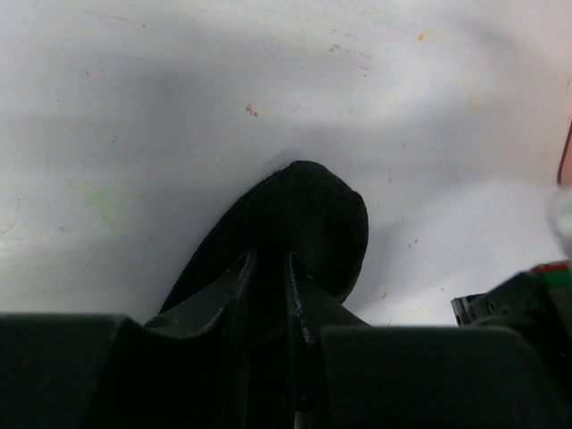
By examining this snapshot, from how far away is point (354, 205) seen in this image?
0.583 feet

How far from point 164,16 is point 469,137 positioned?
0.664ft

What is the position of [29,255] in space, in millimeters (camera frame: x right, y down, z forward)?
(-79, 12, 107)

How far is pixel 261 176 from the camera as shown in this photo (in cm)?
14.7

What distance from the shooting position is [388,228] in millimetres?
208

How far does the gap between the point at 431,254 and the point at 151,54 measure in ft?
0.69

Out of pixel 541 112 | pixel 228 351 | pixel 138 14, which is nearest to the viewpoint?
pixel 228 351

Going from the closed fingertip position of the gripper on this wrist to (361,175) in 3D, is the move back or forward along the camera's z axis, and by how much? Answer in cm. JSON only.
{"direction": "forward", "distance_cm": 3.3}

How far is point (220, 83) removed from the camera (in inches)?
4.98

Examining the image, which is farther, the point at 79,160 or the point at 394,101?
the point at 394,101

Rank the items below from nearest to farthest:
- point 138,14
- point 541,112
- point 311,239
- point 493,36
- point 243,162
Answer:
1. point 138,14
2. point 243,162
3. point 311,239
4. point 493,36
5. point 541,112

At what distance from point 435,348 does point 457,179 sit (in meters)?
0.23

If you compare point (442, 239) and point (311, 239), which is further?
point (442, 239)

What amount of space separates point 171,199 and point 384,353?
0.11 meters

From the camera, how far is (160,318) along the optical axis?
0.08 m

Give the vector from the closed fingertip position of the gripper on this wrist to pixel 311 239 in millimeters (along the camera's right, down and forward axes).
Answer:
(19, -7, 17)

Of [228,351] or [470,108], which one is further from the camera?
[470,108]

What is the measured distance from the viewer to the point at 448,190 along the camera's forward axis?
0.769ft

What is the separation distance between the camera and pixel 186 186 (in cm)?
13.0

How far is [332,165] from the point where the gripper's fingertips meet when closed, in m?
0.05

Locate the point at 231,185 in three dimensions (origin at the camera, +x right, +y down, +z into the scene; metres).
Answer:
(-0.021, -0.013, 0.140)

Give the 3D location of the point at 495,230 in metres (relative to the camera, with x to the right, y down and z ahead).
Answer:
(0.179, 0.011, 0.295)

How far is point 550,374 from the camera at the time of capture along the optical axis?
2.79 inches

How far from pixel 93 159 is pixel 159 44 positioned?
4.3 centimetres

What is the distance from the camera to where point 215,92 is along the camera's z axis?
4.98 inches

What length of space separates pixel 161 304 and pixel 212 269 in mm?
24

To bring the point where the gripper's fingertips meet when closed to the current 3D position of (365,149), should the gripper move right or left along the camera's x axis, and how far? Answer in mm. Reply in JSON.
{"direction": "right", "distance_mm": 47}
